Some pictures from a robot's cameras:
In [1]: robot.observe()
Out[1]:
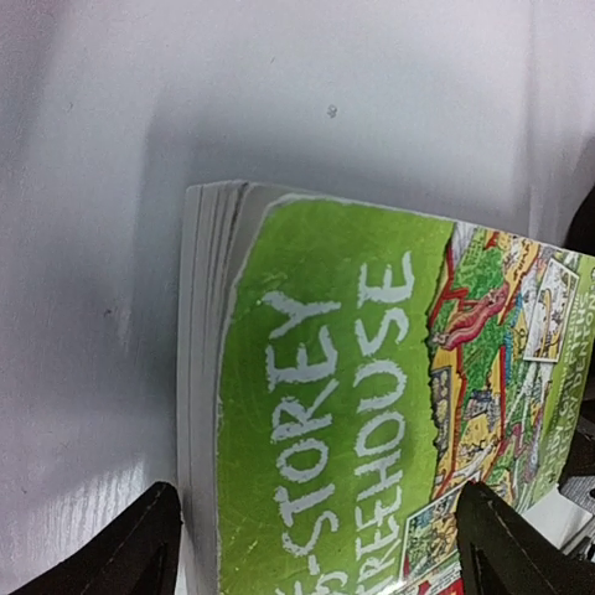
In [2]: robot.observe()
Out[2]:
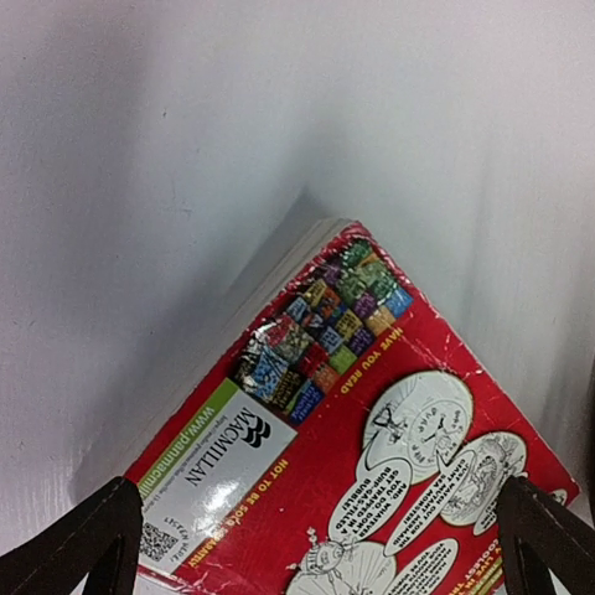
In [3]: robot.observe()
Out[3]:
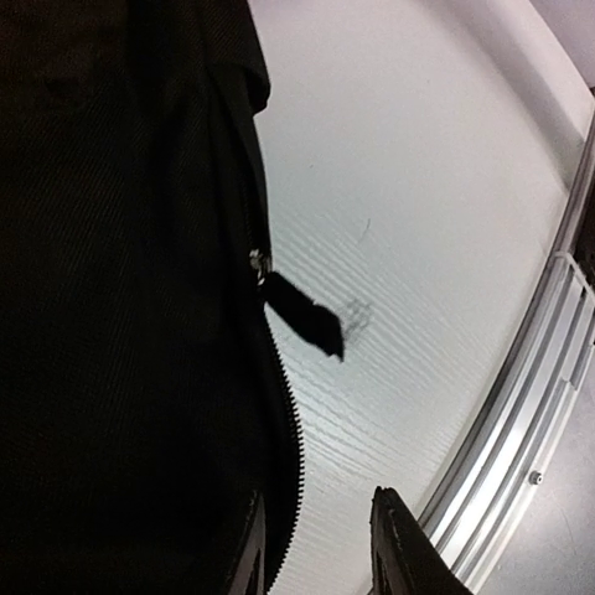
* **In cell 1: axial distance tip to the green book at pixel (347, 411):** 9mm
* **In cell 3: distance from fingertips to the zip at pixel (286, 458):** 114mm
